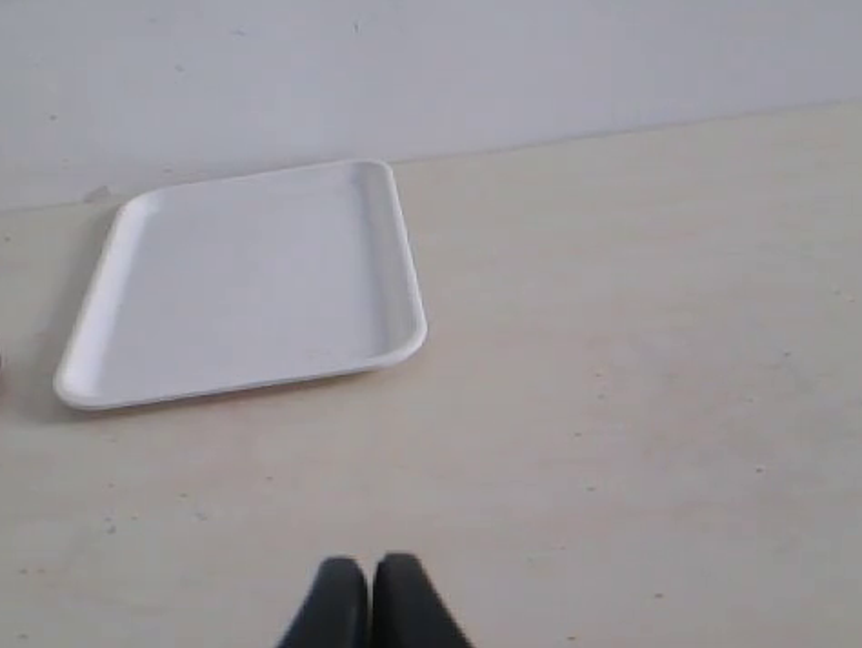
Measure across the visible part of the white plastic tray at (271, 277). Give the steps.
Real size: about 19.3 cm
Edge pixels: (84, 306), (409, 258)
Size in the image = sqrt((409 - 84)^2 + (306 - 258)^2) = 329 px
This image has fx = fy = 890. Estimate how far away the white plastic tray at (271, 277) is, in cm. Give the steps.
Depth = focal length * real size / size in the image = 890 * 19.3 / 329 = 52.2 cm
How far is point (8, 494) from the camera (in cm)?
41.5
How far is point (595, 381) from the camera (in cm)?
42.7
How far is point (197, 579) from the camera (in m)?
0.358
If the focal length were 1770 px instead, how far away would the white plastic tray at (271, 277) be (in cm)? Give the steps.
Depth = focal length * real size / size in the image = 1770 * 19.3 / 329 = 103.8 cm
